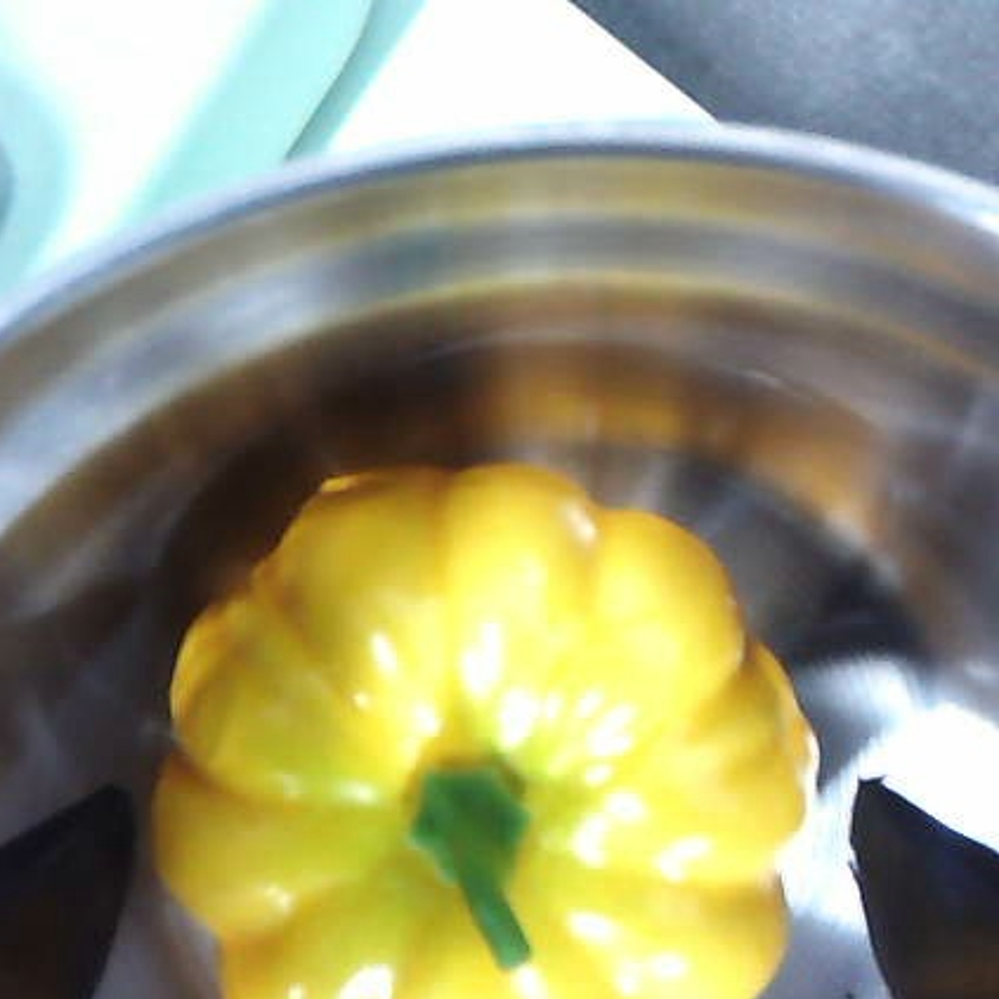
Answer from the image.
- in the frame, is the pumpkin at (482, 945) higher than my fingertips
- no
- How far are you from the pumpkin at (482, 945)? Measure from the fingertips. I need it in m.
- approx. 0.014m
